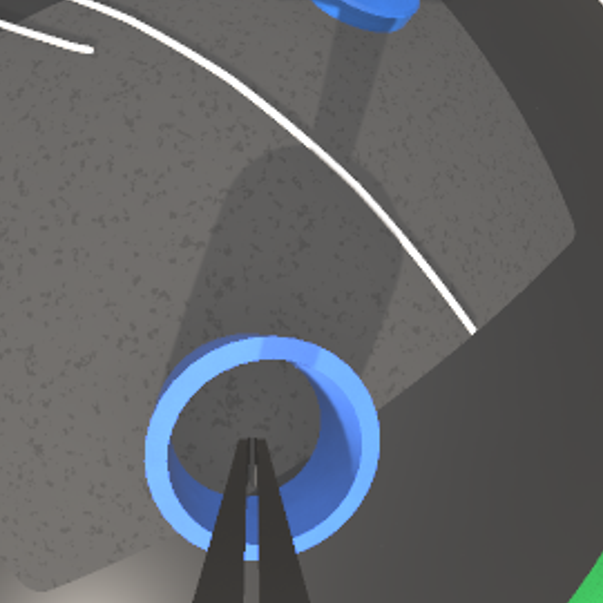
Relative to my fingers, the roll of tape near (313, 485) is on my right.
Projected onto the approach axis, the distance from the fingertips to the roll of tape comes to 10 millimetres.
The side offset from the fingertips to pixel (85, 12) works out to 102 millimetres to the left.
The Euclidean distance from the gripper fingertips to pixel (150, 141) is 154 millimetres.
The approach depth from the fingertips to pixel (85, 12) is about 50 millimetres.
